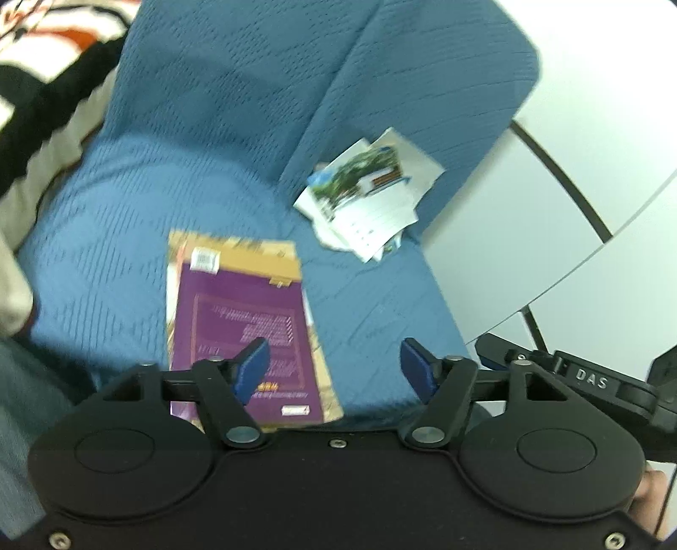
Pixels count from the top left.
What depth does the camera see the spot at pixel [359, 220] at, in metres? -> 0.62
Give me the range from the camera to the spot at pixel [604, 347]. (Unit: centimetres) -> 46
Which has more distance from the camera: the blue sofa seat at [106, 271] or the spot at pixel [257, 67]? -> spot at pixel [257, 67]
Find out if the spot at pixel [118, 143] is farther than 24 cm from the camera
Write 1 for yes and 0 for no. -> 1
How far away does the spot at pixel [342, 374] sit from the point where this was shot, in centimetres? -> 43
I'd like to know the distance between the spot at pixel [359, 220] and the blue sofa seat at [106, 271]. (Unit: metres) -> 0.45
